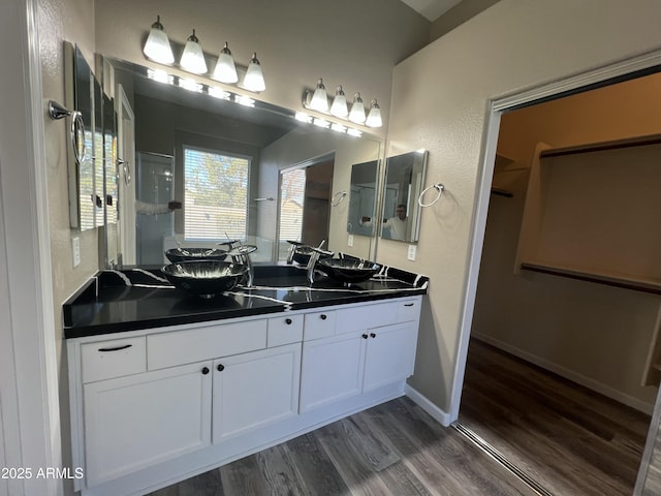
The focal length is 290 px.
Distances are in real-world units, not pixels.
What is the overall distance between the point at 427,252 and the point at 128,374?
1845 millimetres

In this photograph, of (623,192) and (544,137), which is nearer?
(623,192)

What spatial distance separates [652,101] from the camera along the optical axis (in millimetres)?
2217

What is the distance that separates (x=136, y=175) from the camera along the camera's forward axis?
162 cm

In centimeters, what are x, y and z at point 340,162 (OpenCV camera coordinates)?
(8, -71, 238)

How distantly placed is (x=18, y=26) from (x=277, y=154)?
139cm

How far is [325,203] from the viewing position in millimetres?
2428

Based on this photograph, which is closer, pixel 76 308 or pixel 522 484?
pixel 76 308

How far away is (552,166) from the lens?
2779 mm

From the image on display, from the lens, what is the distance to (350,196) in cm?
250

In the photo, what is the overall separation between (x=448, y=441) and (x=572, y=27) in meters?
2.35

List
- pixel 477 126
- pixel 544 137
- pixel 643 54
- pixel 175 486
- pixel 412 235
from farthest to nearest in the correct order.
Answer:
pixel 544 137 > pixel 412 235 > pixel 477 126 > pixel 175 486 > pixel 643 54

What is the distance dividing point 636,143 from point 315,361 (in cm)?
282

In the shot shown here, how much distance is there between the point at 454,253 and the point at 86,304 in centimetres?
200

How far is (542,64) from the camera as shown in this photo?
4.81ft

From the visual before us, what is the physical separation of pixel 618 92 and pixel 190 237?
11.7 feet

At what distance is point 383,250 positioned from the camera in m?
2.48

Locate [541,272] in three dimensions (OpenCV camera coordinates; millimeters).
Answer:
(2000, 230, 2701)

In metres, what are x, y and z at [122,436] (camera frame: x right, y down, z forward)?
(-0.88, 0.80, 1.21)

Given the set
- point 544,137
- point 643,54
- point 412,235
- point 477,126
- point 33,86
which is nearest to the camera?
point 33,86

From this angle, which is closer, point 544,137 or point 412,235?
point 412,235

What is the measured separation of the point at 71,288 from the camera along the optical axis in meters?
1.15

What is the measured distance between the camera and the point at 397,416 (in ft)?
6.60
